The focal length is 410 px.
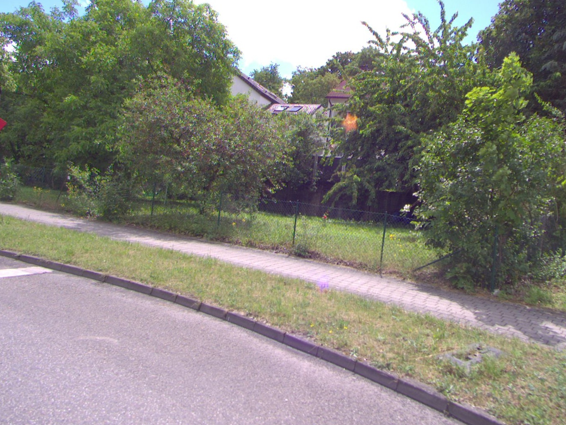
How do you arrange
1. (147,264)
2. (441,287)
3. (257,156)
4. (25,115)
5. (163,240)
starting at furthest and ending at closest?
(25,115) → (257,156) → (163,240) → (441,287) → (147,264)

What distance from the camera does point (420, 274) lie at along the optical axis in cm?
856

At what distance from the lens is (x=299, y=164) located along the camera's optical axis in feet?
82.8

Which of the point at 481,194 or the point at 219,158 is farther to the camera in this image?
the point at 219,158

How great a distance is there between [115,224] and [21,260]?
5027 mm

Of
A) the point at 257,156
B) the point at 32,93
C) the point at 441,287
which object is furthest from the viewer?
the point at 32,93

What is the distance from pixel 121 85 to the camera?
19466 millimetres

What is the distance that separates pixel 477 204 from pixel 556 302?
2.29 metres

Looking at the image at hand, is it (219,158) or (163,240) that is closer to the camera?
(163,240)

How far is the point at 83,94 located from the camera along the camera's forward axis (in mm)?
18115

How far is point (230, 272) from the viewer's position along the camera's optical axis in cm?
732

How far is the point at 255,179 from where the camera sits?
14.2 m

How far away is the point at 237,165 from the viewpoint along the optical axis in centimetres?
1320

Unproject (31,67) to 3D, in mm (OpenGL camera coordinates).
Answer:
(-11527, 6445, -20213)

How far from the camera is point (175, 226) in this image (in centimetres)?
1233

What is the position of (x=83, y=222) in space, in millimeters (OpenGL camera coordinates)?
(-5535, -281, -12074)

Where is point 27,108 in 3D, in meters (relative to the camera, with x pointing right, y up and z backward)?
(-13.19, 5.17, -22.74)

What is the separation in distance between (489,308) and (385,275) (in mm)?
2544

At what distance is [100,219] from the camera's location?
42.9 ft

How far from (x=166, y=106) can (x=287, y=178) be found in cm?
1502

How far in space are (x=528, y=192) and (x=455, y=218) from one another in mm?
1641

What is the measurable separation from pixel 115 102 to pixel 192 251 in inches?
464

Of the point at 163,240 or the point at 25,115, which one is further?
the point at 25,115
